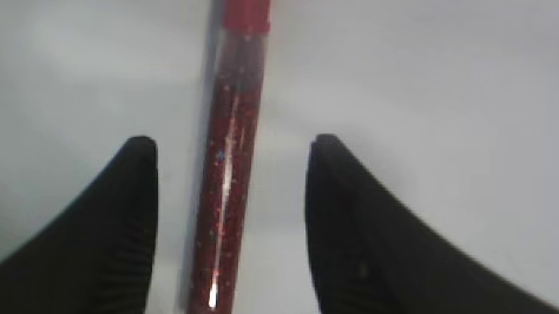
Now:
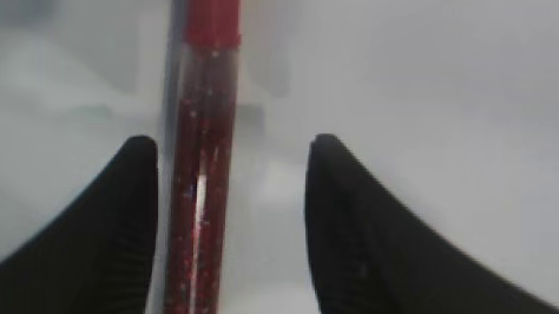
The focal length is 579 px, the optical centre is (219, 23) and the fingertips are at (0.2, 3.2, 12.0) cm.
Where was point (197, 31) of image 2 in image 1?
[233, 18]
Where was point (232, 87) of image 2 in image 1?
[261, 66]
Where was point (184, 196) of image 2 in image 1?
[217, 156]
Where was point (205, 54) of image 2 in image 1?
[239, 38]
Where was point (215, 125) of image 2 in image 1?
[244, 99]
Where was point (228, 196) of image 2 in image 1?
[253, 159]
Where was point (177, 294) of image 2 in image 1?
[206, 239]
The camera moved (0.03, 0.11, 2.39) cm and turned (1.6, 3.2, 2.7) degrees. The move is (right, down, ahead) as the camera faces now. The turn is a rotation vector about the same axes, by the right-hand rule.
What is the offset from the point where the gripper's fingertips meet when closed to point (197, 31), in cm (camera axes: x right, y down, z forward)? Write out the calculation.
In image 1: (233, 18)
Lens distortion: small
Without the rotation = (233, 18) rotated by (-1.6, -3.2, -2.7) degrees = (201, 34)
Parallax in x = 201 - 197 = 4 px, too small to triangulate
Estimated depth ~ 13.7 cm
Right of the camera = (x - centre x) * depth / focal length = (197 - 219) * 13.7 / 579 = -0.5 cm
Down from the camera = (y - centre y) * depth / focal length = (31 - 23) * 13.7 / 579 = 0.2 cm
Offset = (right, down, depth) - fingertips = (-0.5, 0.2, 13.7) - (0.2, 3.2, 12.0) = (-0.7, -3.0, 1.7) cm
Between the fingers? no
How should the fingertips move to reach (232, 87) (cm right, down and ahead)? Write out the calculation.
In image 1: (261, 66)
Lens distortion: small
Without the rotation = (261, 66) rotated by (-1.6, -3.2, -2.7) degrees = (231, 81)
Parallax in y = 81 - 87 = -6 px, too small to triangulate
Estimated depth ~ 14.2 cm
Right of the camera = (x - centre x) * depth / focal length = (232 - 219) * 14.2 / 579 = 0.3 cm
Down from the camera = (y - centre y) * depth / focal length = (87 - 23) * 14.2 / 579 = 1.6 cm
Offset = (right, down, depth) - fingertips = (0.3, 1.6, 14.2) - (0.2, 3.2, 12.0) = (0.1, -1.6, 2.2) cm
Between the fingers? no
